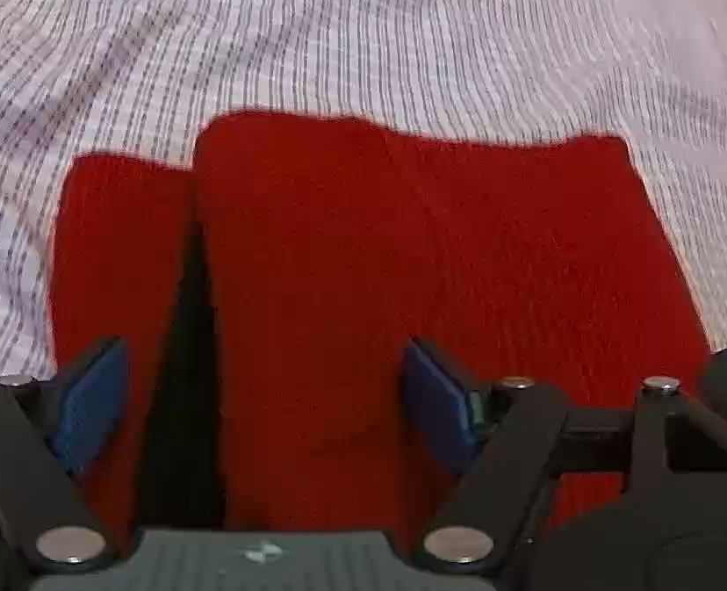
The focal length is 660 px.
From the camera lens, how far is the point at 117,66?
29.0 cm

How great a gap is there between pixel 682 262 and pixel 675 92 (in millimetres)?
169

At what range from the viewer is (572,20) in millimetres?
465

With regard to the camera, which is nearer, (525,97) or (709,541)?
(709,541)

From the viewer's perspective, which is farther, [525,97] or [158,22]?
[525,97]

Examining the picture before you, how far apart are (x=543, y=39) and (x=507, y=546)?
0.440 m

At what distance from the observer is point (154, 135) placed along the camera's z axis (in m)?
0.280

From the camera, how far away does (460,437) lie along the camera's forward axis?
112 millimetres

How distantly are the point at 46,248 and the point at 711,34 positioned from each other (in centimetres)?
62.6

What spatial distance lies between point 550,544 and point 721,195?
427mm

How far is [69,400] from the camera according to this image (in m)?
0.100

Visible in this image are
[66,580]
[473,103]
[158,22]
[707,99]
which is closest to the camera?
[66,580]

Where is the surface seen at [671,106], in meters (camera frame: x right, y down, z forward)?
(0.235, -0.130, 0.440)

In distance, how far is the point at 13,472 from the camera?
70 mm

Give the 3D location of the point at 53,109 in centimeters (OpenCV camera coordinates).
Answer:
(-13.5, -8.0, 25.7)

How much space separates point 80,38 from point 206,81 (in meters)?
0.069

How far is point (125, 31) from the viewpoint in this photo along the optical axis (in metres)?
0.299

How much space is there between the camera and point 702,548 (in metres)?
0.060

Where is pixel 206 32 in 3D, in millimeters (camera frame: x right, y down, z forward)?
(-82, -140, 324)

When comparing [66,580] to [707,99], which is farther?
[707,99]

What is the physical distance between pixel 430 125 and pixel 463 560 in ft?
1.023

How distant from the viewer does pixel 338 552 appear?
6.3 cm

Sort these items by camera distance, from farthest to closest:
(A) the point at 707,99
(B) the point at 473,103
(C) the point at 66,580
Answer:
(A) the point at 707,99
(B) the point at 473,103
(C) the point at 66,580
